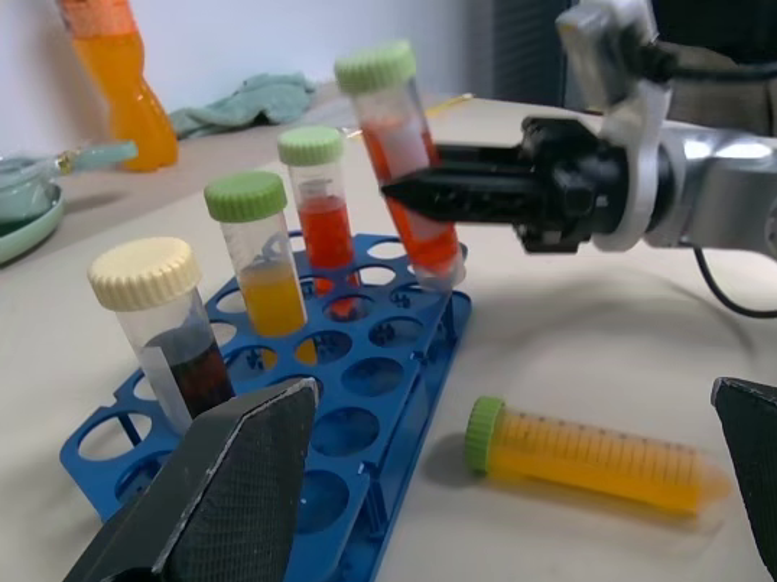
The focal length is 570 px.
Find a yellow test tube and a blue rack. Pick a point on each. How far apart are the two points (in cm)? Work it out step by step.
Yellow test tube: pixel (511, 444), depth ≈ 24.5 cm
Blue rack: pixel (386, 338), depth ≈ 29.3 cm
Gap in the image plane ≈ 7.6 cm
Depth gap = 29.3 - 24.5 = 4.8 cm
Straight-line distance = sqrt(gap in the image plane^2 + depth gap^2) = sqrt(7.6^2 + 4.8^2) = 9.0 cm
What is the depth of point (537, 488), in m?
0.256
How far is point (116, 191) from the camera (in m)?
0.624
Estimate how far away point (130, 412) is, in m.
0.241
